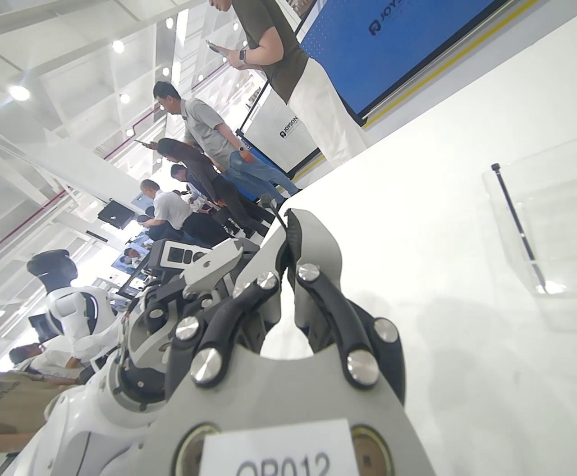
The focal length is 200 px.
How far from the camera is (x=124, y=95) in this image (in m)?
3.638

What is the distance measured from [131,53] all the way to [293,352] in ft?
16.783

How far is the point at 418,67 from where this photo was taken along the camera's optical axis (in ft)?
5.723

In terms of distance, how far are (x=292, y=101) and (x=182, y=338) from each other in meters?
1.240

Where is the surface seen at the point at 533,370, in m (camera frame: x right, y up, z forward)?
(0.142, -0.092, 0.123)

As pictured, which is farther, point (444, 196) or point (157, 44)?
point (157, 44)

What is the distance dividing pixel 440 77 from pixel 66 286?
109.00 inches

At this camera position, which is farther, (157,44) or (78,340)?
(157,44)

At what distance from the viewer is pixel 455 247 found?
0.201m

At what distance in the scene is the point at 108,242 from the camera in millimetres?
3564

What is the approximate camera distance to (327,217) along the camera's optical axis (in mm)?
433

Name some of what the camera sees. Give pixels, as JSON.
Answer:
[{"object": "black zip tie", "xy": [272, 208]}, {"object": "clear holder", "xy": [540, 253]}]

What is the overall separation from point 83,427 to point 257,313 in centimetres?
24.8

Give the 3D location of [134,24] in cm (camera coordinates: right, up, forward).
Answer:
(-244.8, 286.8, 287.4)

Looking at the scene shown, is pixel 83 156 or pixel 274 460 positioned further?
pixel 83 156

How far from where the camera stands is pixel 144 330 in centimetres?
17.1

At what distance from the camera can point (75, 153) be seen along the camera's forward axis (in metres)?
2.836

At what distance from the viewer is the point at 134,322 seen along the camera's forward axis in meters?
0.172
